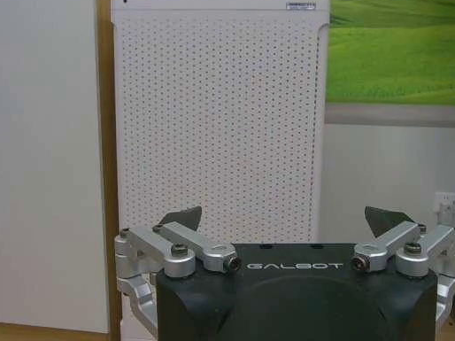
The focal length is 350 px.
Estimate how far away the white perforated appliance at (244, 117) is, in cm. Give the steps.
True size ≈ 54.2 cm
Edge pixels: (116, 116), (323, 118)
Apparent size = √((323 - 116)² + (118 - 116)²) = 207 px
Distance = focal length · true size / apparent size = 350 · 54.2 / 207 = 91.6 cm
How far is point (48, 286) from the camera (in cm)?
104.5
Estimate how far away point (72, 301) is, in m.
1.04
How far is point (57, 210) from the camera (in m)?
1.00
